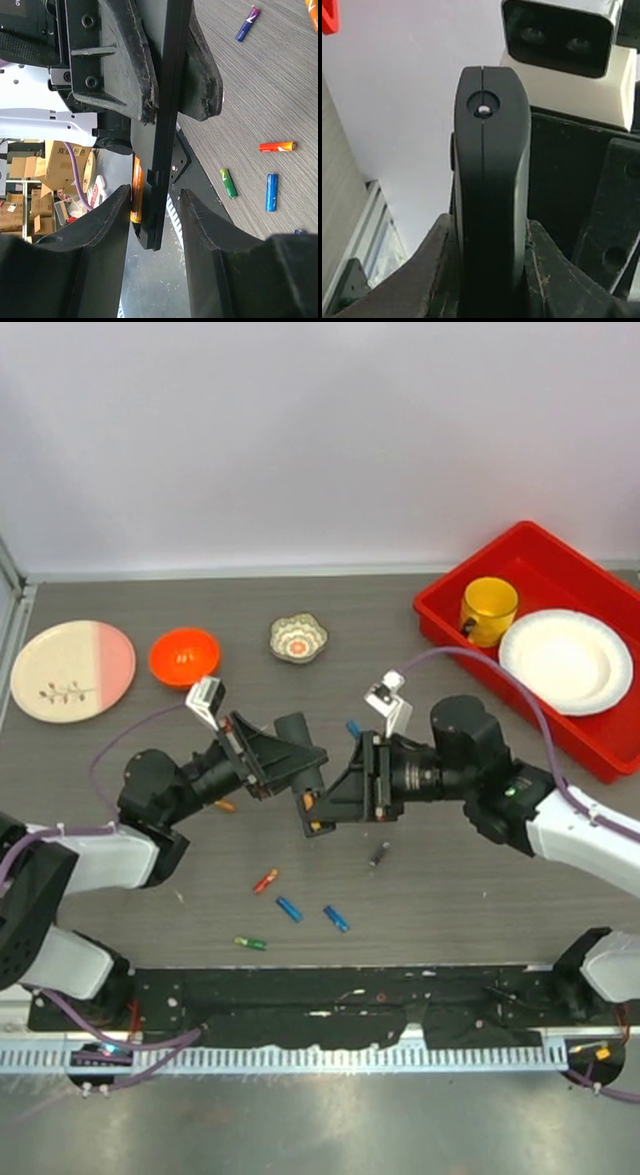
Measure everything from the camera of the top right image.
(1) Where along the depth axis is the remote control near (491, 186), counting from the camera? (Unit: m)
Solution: 0.087 m
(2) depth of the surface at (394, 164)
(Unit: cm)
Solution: 82.1 cm
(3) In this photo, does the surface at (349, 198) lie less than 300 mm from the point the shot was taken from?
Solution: no
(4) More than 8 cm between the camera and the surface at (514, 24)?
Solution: yes
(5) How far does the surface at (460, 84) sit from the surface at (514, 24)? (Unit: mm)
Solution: 105 mm
